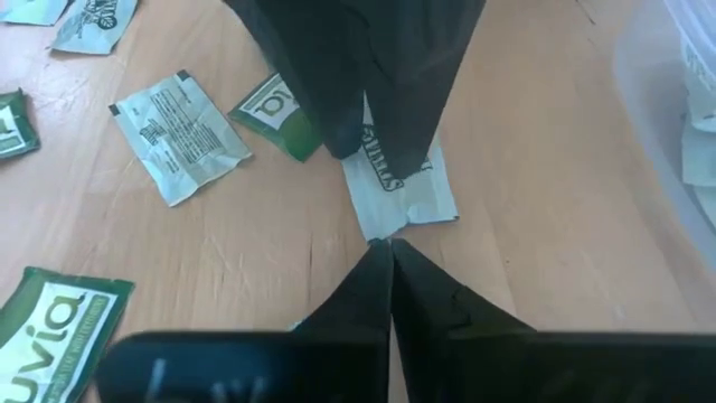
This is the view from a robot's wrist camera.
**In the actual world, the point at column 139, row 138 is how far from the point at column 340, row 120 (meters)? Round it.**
0.08

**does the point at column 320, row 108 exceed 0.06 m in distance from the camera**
Yes.

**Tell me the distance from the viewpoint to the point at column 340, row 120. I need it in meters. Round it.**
0.12

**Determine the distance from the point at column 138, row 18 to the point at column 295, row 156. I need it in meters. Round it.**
0.12

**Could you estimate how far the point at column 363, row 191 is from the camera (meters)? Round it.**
0.12

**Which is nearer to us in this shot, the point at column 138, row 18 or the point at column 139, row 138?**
point at column 139, row 138

